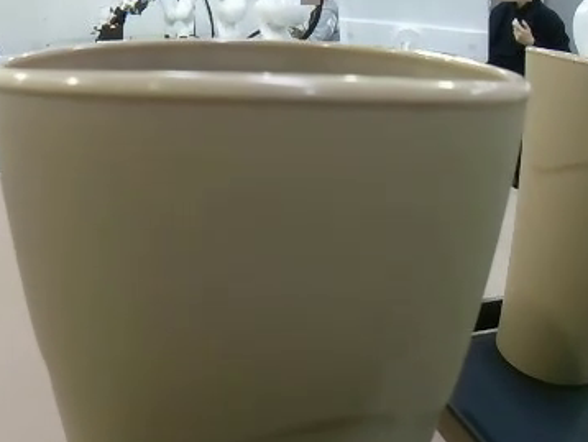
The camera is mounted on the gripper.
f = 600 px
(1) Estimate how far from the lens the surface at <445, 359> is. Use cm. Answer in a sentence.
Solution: The estimated depth of the surface at <445, 359> from the camera is 8.4 cm.
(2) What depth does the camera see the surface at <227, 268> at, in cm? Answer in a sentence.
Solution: In this image, the depth of the surface at <227, 268> is roughly 6.4 cm.
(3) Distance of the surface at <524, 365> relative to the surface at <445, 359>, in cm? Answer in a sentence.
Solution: Going straight from the surface at <445, 359> to the surface at <524, 365> covers 22.8 cm.
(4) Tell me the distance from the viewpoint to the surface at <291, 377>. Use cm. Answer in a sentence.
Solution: The depth at the surface at <291, 377> is 7.1 cm.
